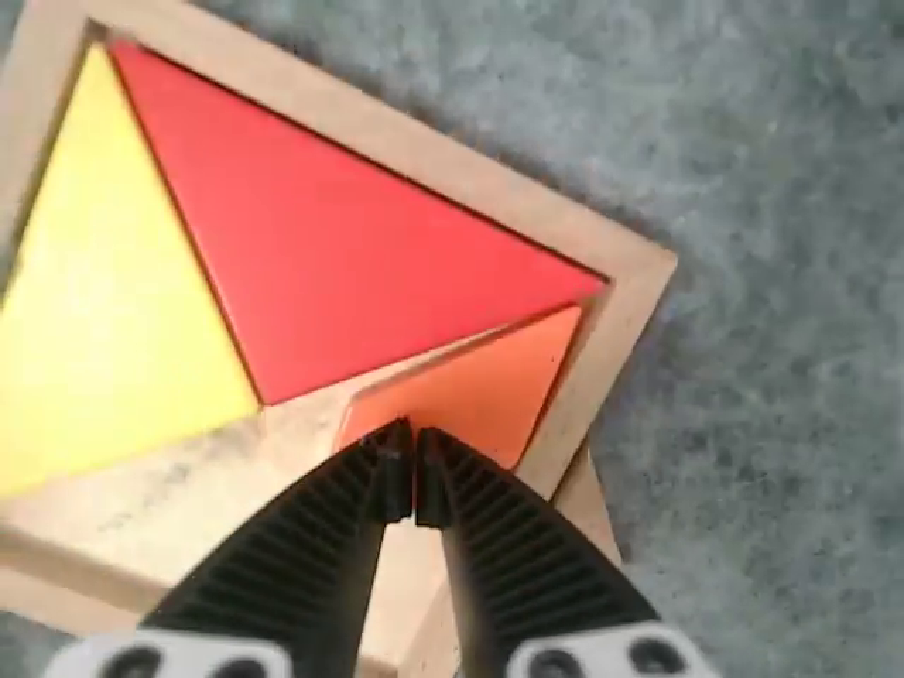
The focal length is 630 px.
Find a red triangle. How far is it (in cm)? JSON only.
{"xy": [341, 254], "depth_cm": 11.6}
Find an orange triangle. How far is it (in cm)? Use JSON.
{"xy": [495, 394], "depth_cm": 12.6}
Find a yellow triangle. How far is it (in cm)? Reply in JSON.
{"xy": [115, 312], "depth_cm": 11.5}
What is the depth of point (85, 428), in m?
0.119
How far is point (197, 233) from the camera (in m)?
0.113
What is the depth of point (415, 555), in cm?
13.8
